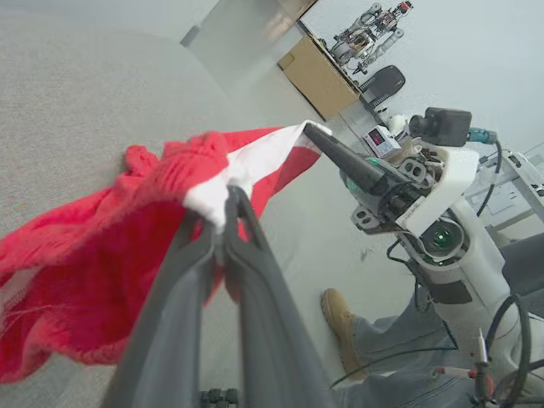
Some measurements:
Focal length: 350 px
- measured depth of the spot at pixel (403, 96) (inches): 160.2
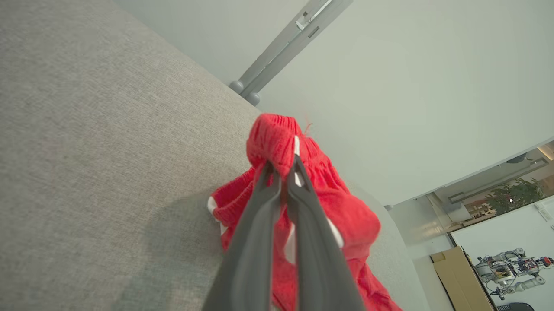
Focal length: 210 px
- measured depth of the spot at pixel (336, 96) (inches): 26.9
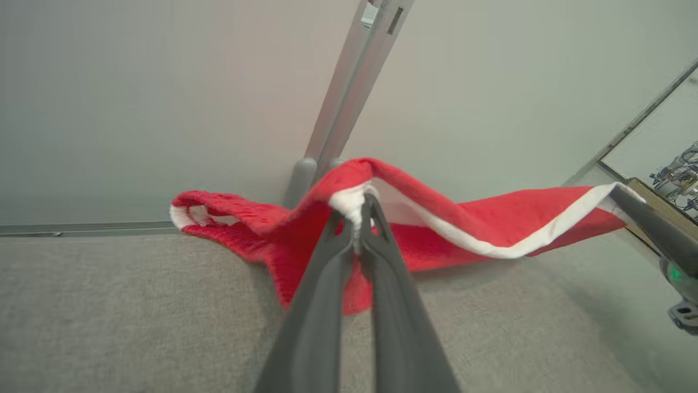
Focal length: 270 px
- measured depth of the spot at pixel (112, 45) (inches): 10.5
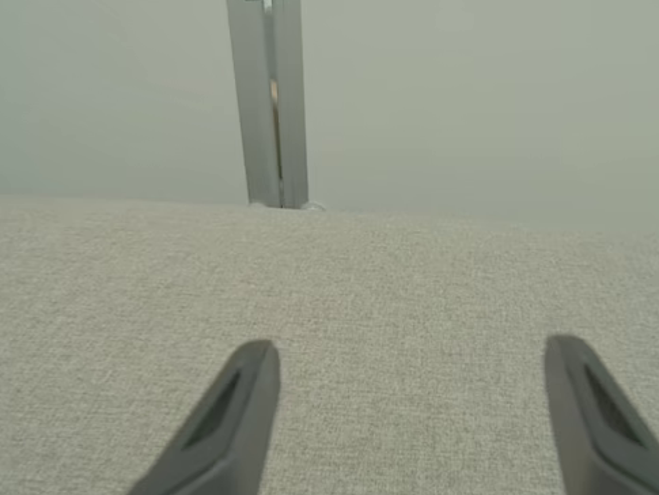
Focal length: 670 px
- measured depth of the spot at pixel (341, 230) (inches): 18.0
